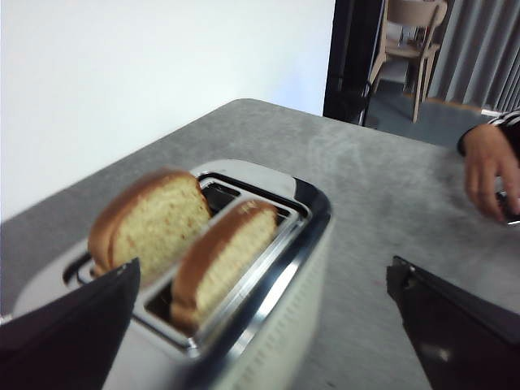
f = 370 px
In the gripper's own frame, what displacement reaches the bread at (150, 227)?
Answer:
left 8.8 cm, down 5.0 cm and forward 14.2 cm
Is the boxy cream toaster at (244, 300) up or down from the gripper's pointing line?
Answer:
down
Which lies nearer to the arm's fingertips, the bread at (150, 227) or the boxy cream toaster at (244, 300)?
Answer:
boxy cream toaster
